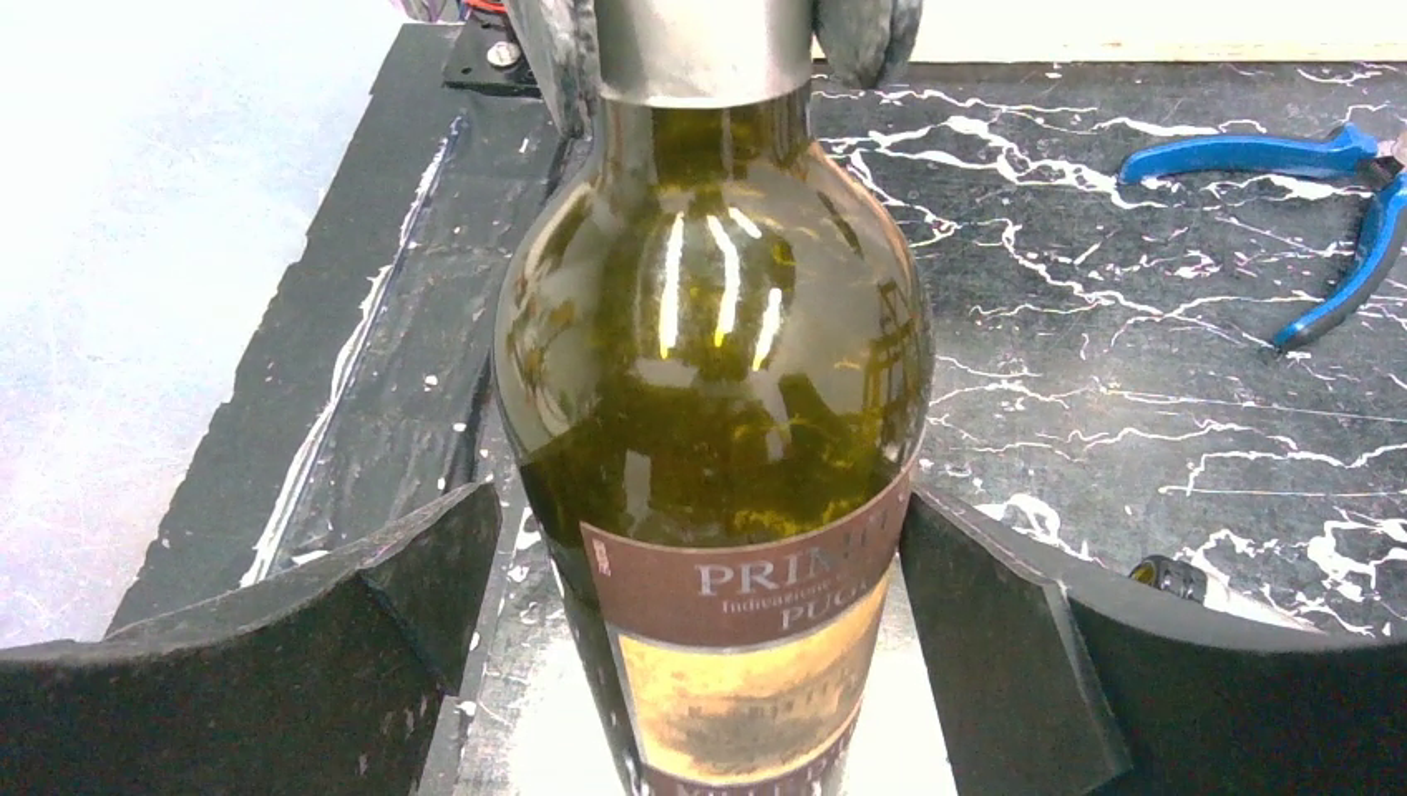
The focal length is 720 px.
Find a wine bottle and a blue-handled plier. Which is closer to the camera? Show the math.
Wine bottle: pixel (715, 360), depth ≈ 9.0 cm
Blue-handled plier: pixel (1351, 156), depth ≈ 33.8 cm
Compare the depths: 9.0 < 33.8
Answer: wine bottle
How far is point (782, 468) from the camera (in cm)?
9.6
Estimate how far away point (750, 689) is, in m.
0.12
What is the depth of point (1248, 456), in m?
0.29
